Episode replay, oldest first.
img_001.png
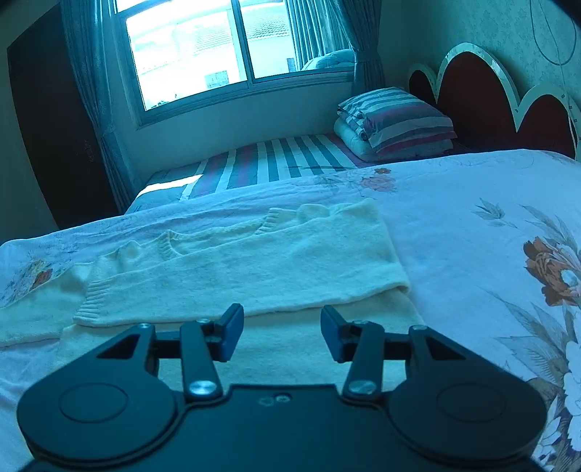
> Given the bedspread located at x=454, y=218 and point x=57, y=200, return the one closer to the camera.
The bedspread located at x=454, y=218.
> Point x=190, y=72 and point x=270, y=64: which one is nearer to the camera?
Point x=190, y=72.
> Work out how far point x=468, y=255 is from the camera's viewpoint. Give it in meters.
0.25 m.
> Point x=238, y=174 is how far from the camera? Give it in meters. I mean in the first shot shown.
1.39 m.
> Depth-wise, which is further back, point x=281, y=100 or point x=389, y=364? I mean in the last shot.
Point x=281, y=100.
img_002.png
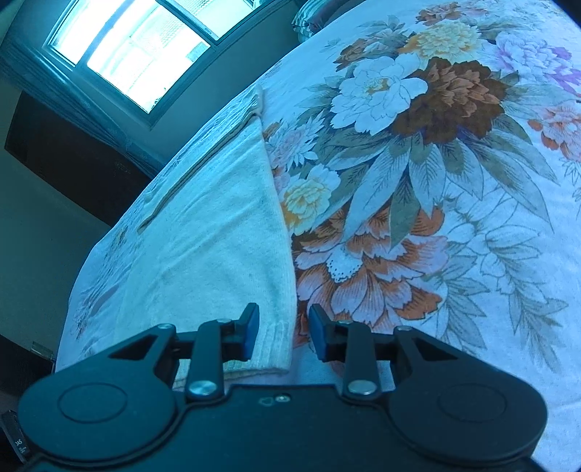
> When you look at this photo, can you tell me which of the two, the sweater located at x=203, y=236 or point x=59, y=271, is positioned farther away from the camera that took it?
Point x=59, y=271.
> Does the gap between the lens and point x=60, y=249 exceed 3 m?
No.
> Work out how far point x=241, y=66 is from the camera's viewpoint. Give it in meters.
1.76 m.
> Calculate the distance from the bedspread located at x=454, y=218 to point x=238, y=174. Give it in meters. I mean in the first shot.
1.24 m.
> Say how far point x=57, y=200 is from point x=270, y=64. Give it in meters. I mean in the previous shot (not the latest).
2.53 m.
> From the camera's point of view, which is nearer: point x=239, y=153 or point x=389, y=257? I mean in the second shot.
Point x=389, y=257.
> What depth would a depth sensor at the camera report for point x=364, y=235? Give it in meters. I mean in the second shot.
0.18 m.
